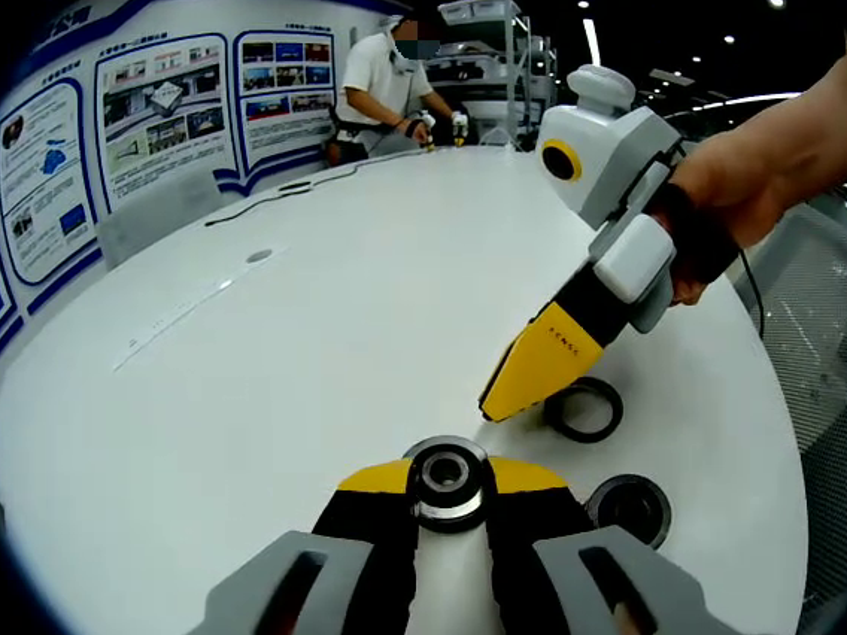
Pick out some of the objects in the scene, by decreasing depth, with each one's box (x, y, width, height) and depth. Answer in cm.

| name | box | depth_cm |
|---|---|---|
| white plastic bin | [531, 75, 24, 25] | 268.0 |
| metal storage rack | [529, 36, 30, 85] | 249.0 |
| blue white poster | [236, 31, 100, 140] | 168.1 |
| black rubber ring | [543, 377, 80, 67] | 16.2 |
| black round bearing | [407, 437, 85, 97] | 12.1 |
| black round bearing | [586, 474, 87, 75] | 9.5 |

